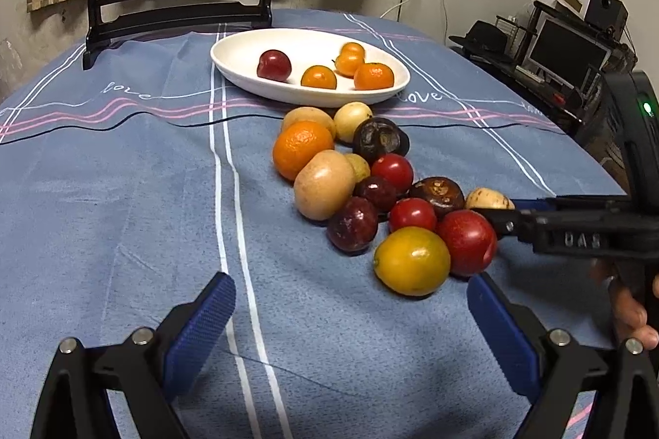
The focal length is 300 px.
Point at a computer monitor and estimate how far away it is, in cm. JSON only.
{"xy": [566, 54], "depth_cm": 110.9}
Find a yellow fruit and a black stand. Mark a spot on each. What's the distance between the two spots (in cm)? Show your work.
Yellow fruit: pixel (414, 260), depth ~ 14.8 cm
Black stand: pixel (196, 14), depth ~ 43.5 cm
Gap across the image ~ 47.8 cm
Depth gap = 43.5 - 14.8 = 28.7 cm
Straight-line distance = sqrt(gap across the image**2 + depth gap**2) = sqrt(47.8**2 + 28.7**2) = 55.8 cm
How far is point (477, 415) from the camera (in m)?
0.11
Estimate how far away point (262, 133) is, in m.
0.26
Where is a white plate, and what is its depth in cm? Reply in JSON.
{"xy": [234, 54], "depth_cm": 35.3}
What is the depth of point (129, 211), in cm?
16.1
